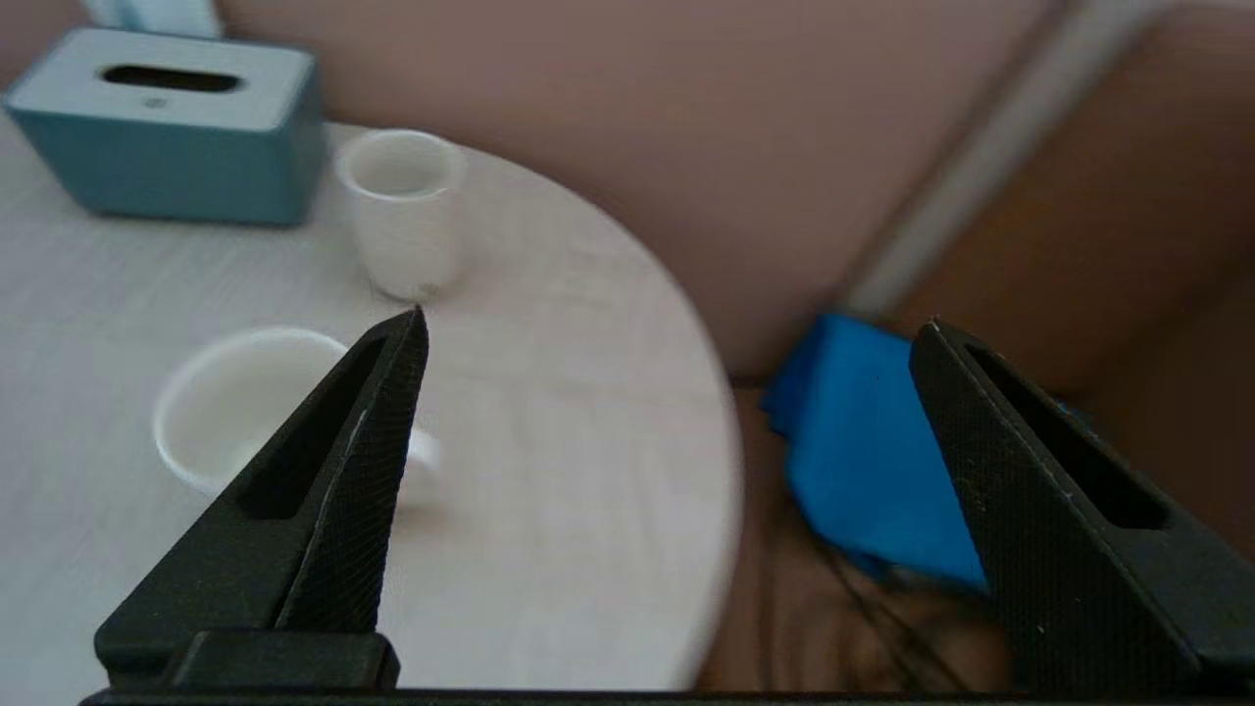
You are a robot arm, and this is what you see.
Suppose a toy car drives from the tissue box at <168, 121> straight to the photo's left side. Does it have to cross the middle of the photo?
No.
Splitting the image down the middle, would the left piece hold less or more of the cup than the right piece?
More.
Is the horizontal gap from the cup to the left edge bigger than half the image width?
No.
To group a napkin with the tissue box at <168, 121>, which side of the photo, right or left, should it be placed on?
Left.
